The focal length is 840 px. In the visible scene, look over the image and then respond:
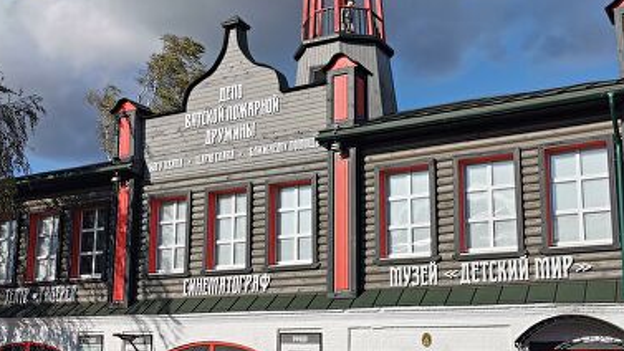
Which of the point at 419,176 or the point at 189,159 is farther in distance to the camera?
the point at 189,159

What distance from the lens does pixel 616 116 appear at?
15.3 metres

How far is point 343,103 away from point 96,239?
791 cm

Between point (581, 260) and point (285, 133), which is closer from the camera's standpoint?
point (581, 260)

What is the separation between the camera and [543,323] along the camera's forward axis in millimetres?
14788

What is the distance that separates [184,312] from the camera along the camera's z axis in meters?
19.2

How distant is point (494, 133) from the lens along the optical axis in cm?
1668

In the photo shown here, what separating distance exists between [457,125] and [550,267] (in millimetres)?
3368

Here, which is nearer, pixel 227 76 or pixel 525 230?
pixel 525 230

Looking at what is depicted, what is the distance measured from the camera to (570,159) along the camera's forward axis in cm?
1592

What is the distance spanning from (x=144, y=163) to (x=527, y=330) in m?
10.8

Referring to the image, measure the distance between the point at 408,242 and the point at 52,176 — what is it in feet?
34.2

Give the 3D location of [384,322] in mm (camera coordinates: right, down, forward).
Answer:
(1431, 2876, 16600)

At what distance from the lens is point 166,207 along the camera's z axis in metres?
21.0

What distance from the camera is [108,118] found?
35.2 meters

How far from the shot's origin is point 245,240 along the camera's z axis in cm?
1937

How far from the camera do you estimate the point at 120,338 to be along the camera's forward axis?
20142mm

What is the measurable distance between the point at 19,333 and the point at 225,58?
905 cm

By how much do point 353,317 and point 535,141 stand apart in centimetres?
499

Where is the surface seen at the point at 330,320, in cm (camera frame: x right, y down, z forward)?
(37, 295, 1725)

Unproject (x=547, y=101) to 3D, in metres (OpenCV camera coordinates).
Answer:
(4.39, -1.38, 15.66)
